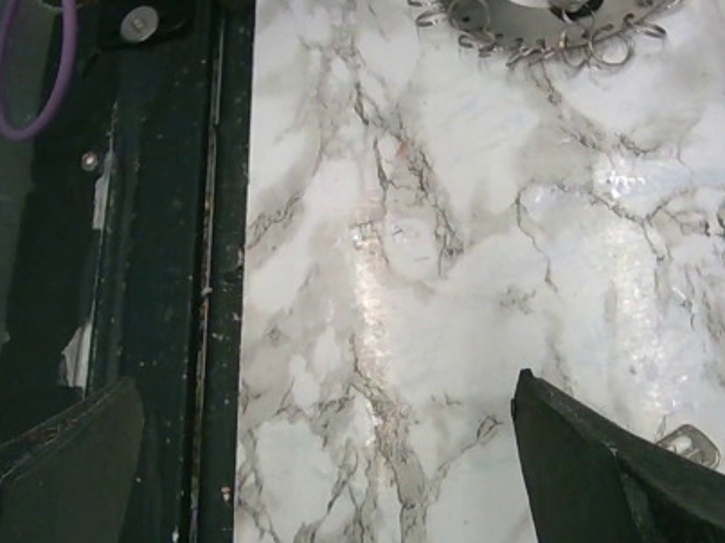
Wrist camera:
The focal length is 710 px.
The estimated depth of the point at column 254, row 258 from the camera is 0.383 metres.
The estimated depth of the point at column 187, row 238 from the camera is 0.403 metres.
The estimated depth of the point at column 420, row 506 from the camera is 0.307 metres.
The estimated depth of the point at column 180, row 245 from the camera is 0.402 metres.
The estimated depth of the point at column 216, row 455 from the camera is 0.347 metres.
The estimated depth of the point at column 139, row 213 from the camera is 0.420 metres.
